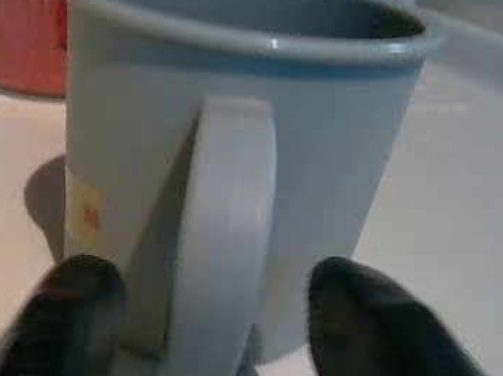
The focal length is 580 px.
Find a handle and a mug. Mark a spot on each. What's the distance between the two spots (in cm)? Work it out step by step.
Handle: at (223, 245), depth ≈ 8.9 cm
Mug: at (238, 97), depth ≈ 10.7 cm
Gap across the image ≈ 2.7 cm
Depth gap = 10.7 − 8.9 = 1.8 cm
Distance = √(gap across the image² + depth gap²) = √(2.7² + 1.8²) = 3.2 cm
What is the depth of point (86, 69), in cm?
12.3
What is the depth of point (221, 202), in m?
0.09
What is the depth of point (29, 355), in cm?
7.0
